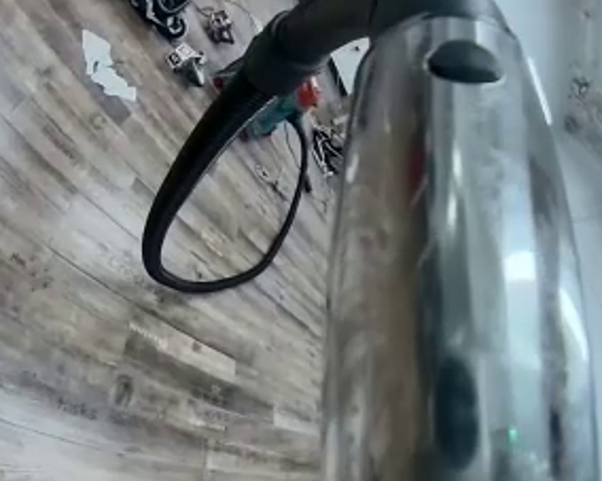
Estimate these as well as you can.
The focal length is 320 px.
**Question:** What's the distance to pixel (198, 189) from the camera position?
**Answer:** 4.5 ft.

**Question:** Please tell me the depth of pixel (310, 477) as seen from the camera.
**Answer:** 3.8 ft.

**Question:** which is nearer, pixel (223, 263) or pixel (234, 386)
**Answer:** Pixel (234, 386).

**Question:** How distant is pixel (198, 189) from pixel (590, 212)?
**Answer:** 12.1 ft.

